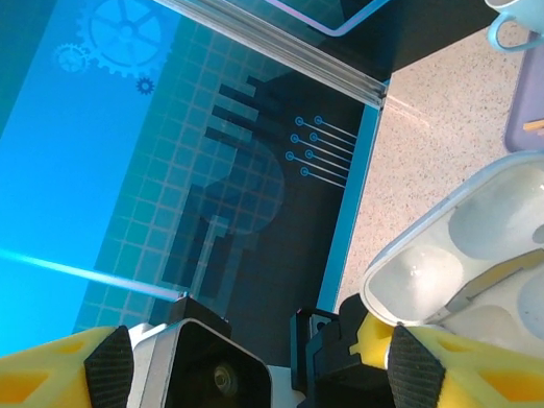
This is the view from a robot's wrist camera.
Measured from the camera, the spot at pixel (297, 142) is 0.806 meters away.
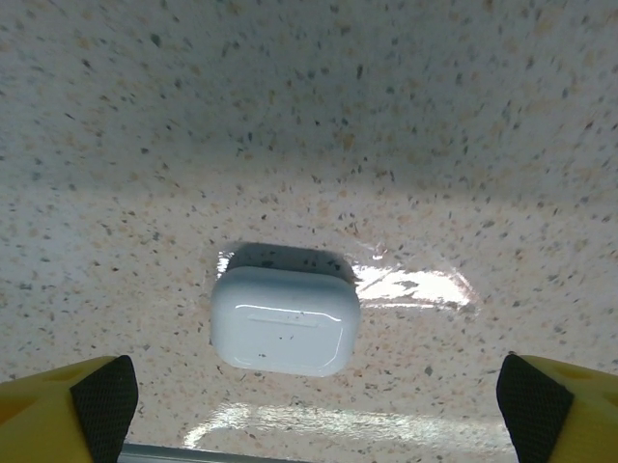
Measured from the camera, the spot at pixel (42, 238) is 0.159 meters away.
